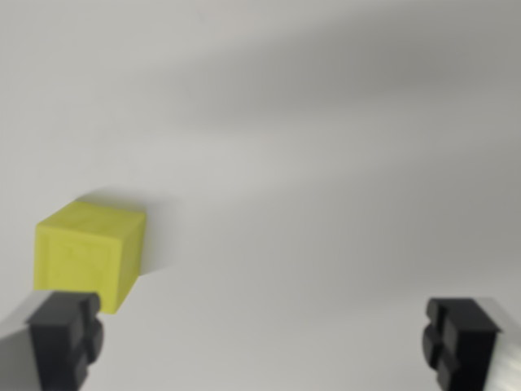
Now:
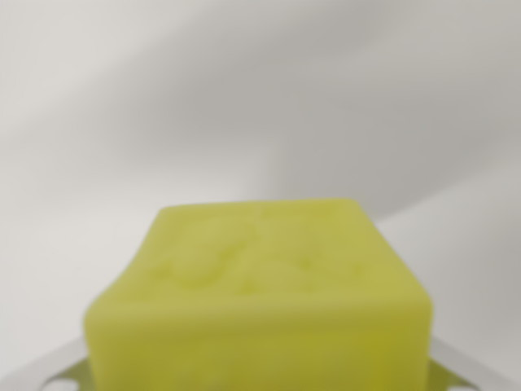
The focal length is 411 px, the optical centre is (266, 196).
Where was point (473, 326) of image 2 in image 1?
[217, 334]
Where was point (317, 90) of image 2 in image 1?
[143, 182]
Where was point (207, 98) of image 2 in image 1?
[80, 172]
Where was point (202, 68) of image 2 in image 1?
[80, 155]
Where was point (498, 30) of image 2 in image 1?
[243, 175]
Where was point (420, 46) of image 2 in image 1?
[202, 173]
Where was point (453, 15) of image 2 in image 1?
[220, 162]
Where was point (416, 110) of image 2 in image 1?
[196, 205]
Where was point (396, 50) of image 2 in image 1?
[188, 172]
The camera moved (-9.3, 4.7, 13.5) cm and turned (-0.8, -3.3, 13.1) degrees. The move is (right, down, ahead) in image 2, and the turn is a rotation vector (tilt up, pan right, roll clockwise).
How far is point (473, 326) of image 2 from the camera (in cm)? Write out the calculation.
In image 1: (217, 334)
Lens distortion: small
Without the rotation = (217, 334) rotated by (0.8, 3.3, -13.1) degrees = (272, 332)
Disparity in x = 272 - 473 = -201 px
Pixels from centre = 272 - 266 = 6 px
Depth = (focal length * move right - pixels from centre * move ahead) / disparity = (411 * (-9.3) - 6 * 13.5) / (-201) = (-3822.3 - 81) / (-201) = -3903.3 / (-201) = 19.4 cm
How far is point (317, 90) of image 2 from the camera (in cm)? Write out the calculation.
In image 1: (143, 182)
Lens distortion: small
Without the rotation = (143, 182) rotated by (0.8, 3.3, -13.1) degrees = (168, 202)
Disparity in x = 168 - 317 = -149 px
Pixels from centre = 168 - 266 = -98 px
Depth = (focal length * move right - pixels from centre * move ahead) / disparity = (411 * (-9.3) - (-98) * 13.5) / (-149) = (-3822.3 - (-1323)) / (-149) = -2499.3 / (-149) = 16.8 cm
